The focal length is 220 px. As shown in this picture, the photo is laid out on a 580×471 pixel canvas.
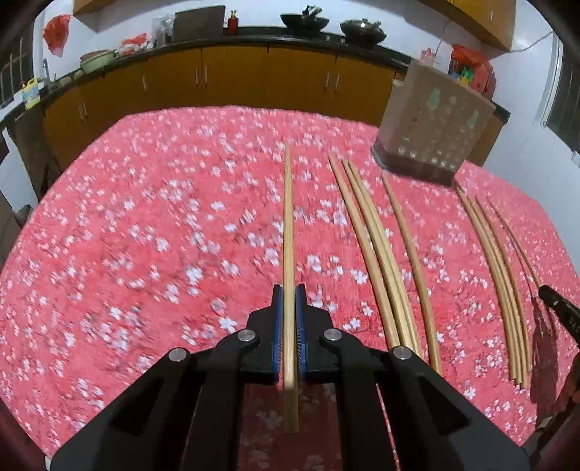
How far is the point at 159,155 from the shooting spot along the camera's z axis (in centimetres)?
22.4

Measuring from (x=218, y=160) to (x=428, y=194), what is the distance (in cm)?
25.2

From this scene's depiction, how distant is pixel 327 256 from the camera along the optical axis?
16.0 centimetres

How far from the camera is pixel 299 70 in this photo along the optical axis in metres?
1.014

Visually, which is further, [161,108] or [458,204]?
[161,108]

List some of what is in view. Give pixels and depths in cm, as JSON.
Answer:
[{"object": "beige perforated utensil holder", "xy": [435, 126], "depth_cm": 19.8}, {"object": "red floral tablecloth", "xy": [144, 236], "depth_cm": 15.1}, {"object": "long wooden chopstick", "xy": [288, 225], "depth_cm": 16.2}]

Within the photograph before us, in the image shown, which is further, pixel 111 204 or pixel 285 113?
pixel 285 113

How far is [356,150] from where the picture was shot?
273mm

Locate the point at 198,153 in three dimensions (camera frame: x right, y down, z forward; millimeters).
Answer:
(-103, -93, 230)

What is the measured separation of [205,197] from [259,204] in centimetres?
4.9

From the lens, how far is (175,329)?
113 millimetres

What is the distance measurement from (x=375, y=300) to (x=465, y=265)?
0.119m

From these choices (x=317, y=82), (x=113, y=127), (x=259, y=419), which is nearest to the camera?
(x=259, y=419)

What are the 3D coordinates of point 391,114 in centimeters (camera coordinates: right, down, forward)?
(12.2, -14.5, 22.0)

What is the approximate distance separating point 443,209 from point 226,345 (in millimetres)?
266

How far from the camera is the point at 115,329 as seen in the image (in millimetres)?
102

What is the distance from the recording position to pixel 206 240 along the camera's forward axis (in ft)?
0.515

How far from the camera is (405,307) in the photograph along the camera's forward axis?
0.438 ft
